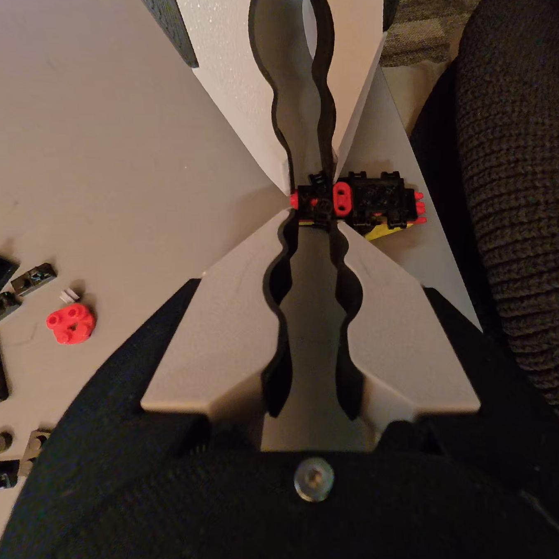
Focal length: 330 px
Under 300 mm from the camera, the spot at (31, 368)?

yes

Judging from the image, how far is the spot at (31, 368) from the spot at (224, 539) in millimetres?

150

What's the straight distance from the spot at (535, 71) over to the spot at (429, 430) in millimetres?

162

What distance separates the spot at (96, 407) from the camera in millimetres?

71

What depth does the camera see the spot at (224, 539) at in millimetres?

49

